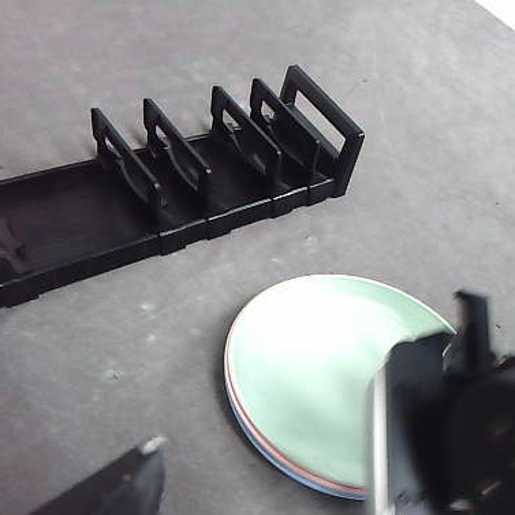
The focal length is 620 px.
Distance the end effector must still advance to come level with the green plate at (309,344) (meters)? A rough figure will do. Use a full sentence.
The fingertips would come level with the green plate at (309,344) after a forward move of 0.37 meters.

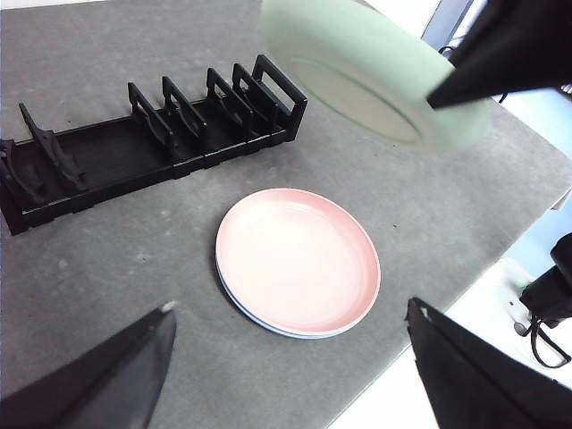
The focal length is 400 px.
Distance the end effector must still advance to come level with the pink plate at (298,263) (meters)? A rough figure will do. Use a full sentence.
The fingertips would come level with the pink plate at (298,263) after a forward move of 0.35 meters.

